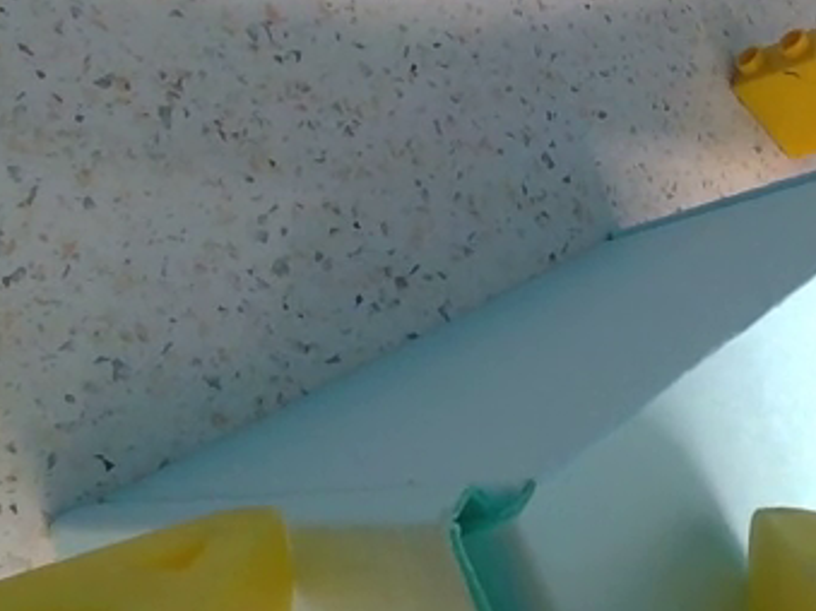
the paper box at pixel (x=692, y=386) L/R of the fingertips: Right.
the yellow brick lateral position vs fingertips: 0.092 metres right.
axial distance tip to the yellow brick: 0.218 metres.
